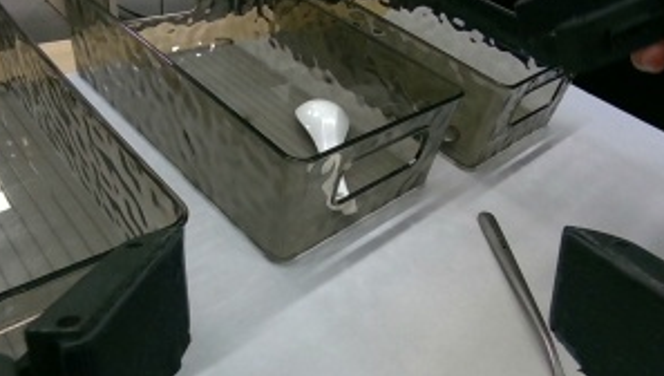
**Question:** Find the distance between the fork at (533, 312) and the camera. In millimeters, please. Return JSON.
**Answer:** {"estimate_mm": 284}

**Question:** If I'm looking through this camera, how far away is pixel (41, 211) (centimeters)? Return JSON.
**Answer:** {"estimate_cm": 27.2}

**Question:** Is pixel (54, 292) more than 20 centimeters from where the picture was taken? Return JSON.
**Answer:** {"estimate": false}

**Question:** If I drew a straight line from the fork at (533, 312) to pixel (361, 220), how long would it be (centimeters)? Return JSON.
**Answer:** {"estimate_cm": 11.9}

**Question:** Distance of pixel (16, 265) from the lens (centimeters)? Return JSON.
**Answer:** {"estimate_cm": 24.3}

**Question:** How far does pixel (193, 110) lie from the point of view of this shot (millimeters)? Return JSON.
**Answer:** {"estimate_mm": 279}

